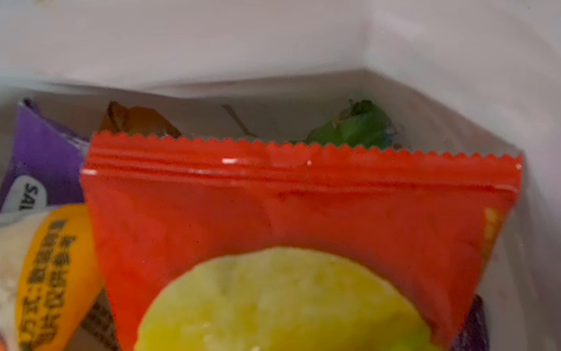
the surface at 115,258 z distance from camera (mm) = 89
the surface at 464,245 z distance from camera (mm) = 76
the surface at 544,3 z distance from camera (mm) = 306
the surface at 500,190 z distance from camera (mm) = 73
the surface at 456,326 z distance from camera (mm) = 81
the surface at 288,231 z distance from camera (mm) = 81
